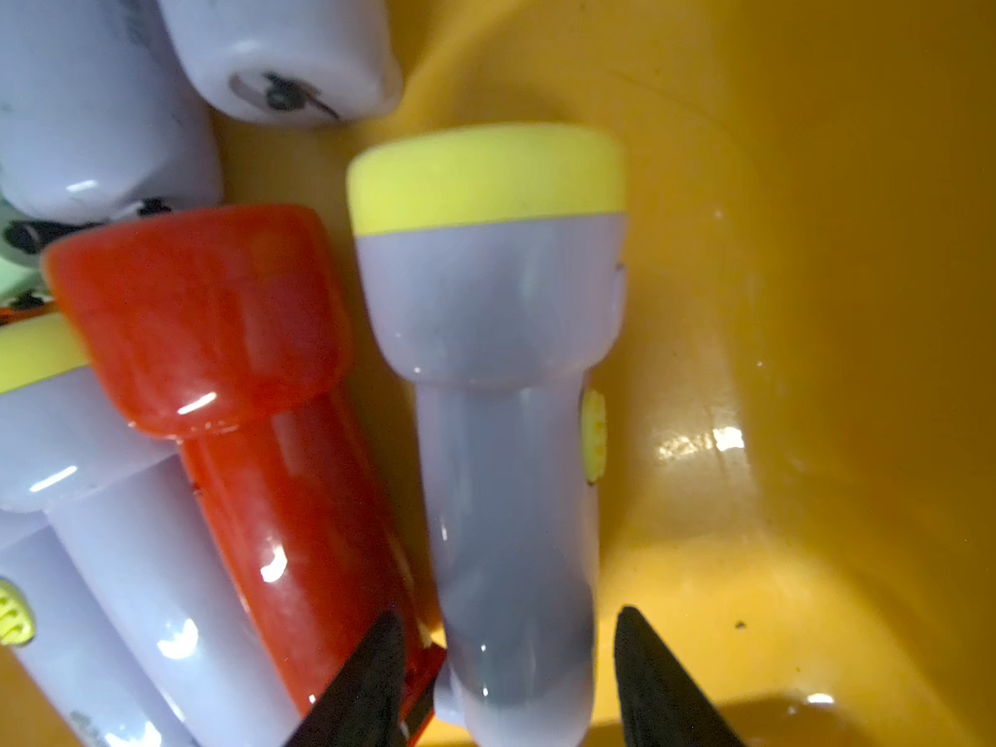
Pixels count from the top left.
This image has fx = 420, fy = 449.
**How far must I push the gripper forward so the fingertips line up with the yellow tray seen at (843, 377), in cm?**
2.0 centimeters

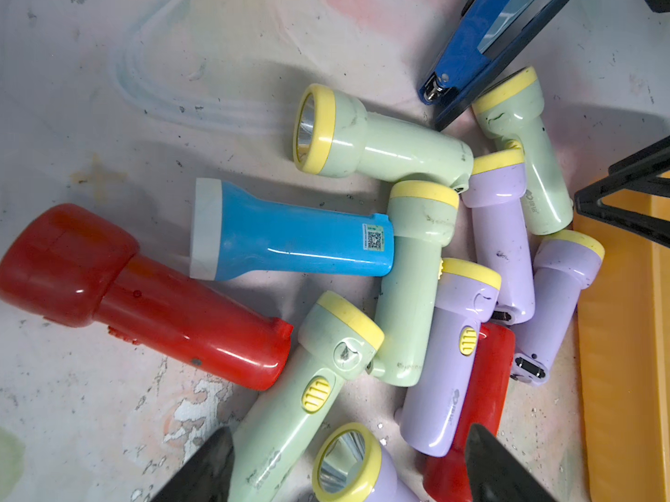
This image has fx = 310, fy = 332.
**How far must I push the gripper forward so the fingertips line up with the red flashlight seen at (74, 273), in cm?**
4.9 centimeters

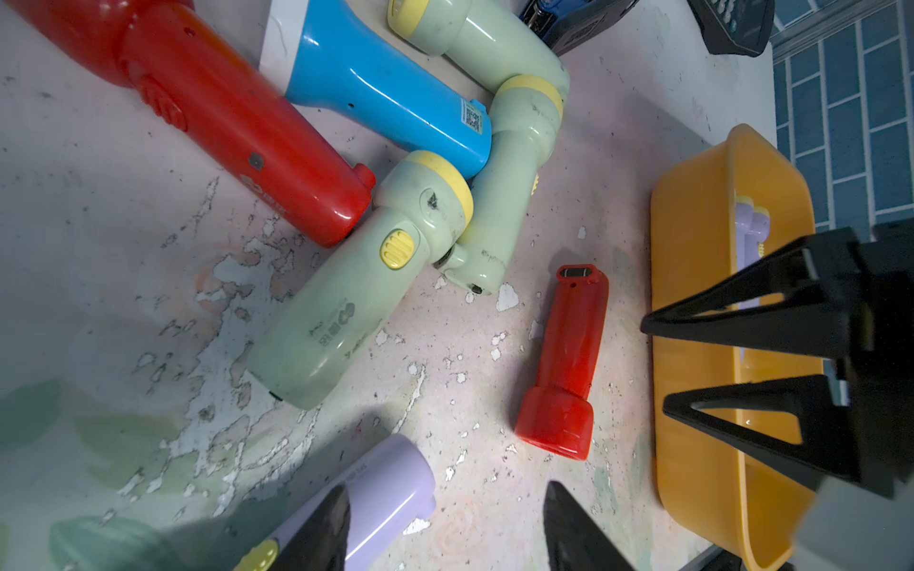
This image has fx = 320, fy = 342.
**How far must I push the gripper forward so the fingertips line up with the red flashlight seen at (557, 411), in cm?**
8.1 centimeters

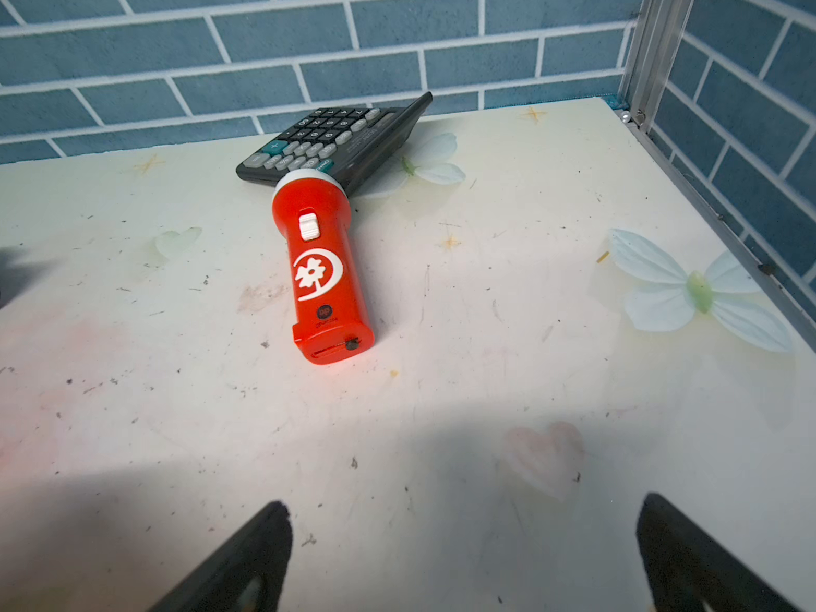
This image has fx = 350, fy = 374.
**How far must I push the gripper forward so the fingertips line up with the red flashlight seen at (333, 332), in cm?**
8.9 centimeters

